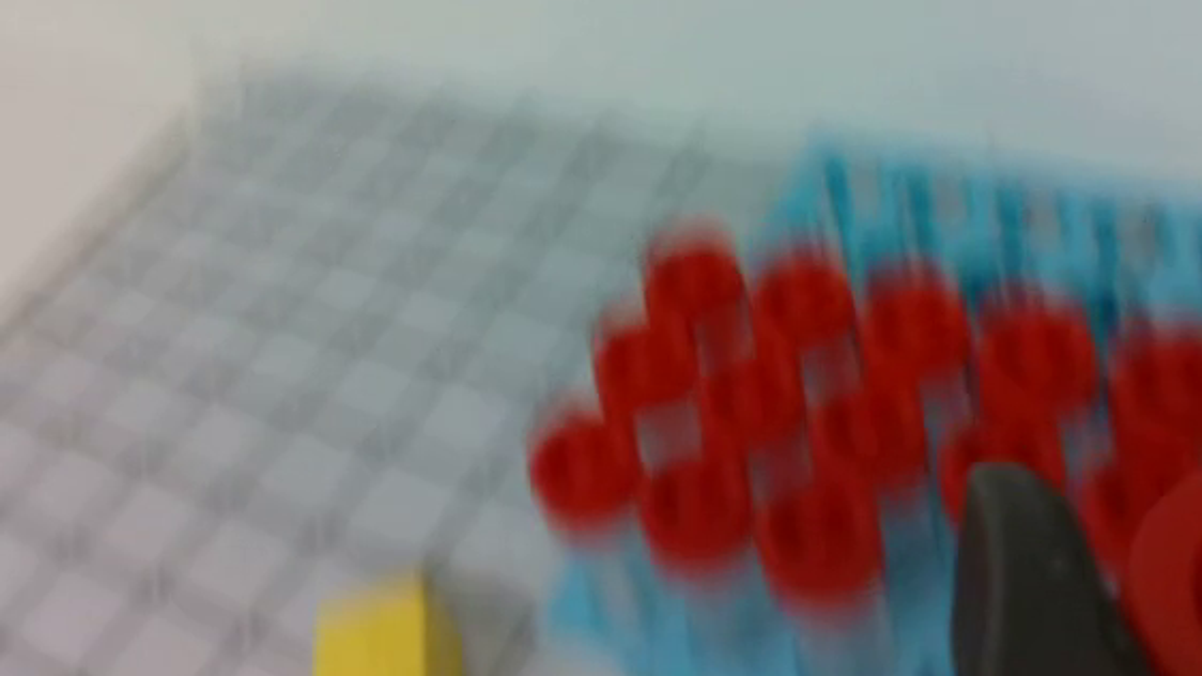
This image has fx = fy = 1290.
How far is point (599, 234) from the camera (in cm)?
53.0
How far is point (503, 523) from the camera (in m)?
0.44
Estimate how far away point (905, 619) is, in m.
0.31
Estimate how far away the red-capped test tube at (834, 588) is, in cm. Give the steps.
True size ~ 2.4 cm
Endpoints: (775, 596), (881, 583)
Size in pixels = sqrt((881 - 775)**2 + (596 - 583)**2) = 107 px
Depth = focal length * true size / size in pixels = 1290 * 2.4 / 107 = 28.9 cm
